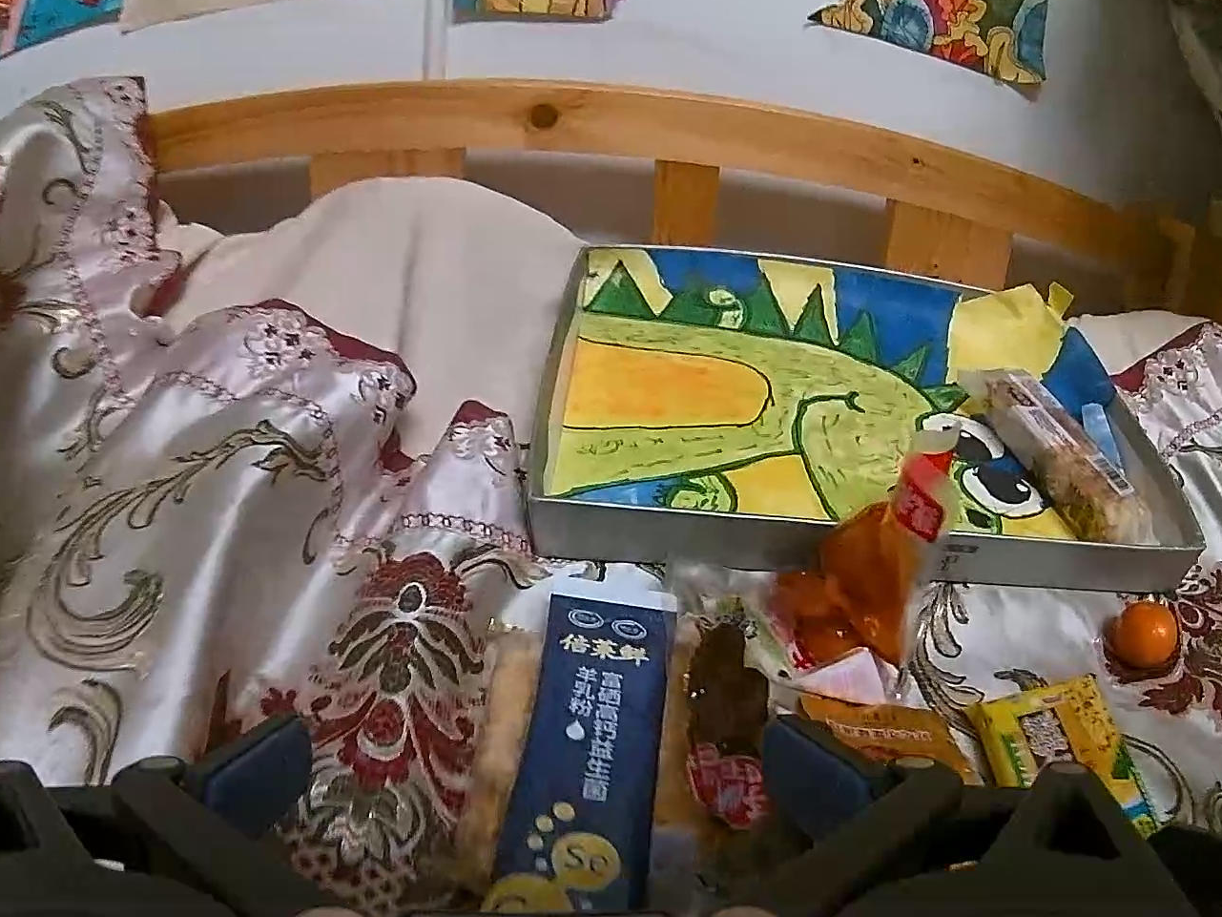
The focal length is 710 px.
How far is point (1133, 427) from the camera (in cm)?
30.9
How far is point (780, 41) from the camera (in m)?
0.440
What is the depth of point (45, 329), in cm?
30.2
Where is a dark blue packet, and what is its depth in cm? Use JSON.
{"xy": [571, 848], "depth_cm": 16.2}
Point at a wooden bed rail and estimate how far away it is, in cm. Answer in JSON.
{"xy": [959, 207], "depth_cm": 43.9}
